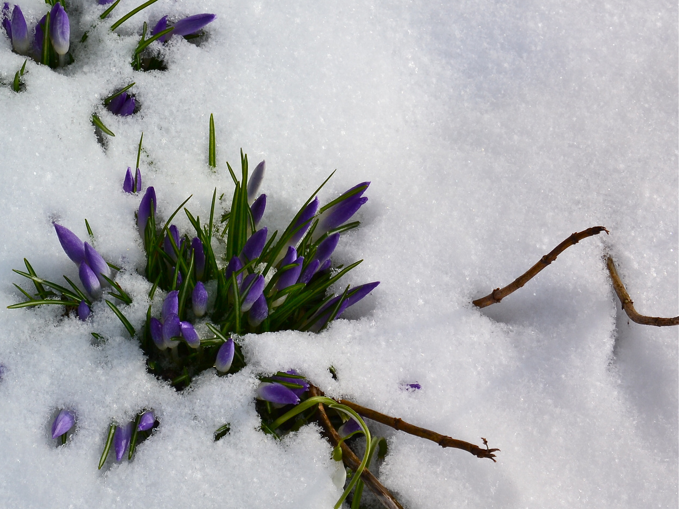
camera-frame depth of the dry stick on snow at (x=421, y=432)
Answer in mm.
roughly 573 mm
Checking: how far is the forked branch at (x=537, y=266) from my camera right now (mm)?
roughly 624 mm
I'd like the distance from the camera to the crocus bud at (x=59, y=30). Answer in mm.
roughly 663 mm
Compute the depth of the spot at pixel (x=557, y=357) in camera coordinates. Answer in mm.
roughly 643 mm
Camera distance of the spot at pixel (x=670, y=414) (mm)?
roughly 643 mm
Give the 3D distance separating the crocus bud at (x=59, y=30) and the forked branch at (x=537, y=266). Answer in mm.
roughly 372 mm
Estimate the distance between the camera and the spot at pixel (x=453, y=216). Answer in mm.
roughly 684 mm
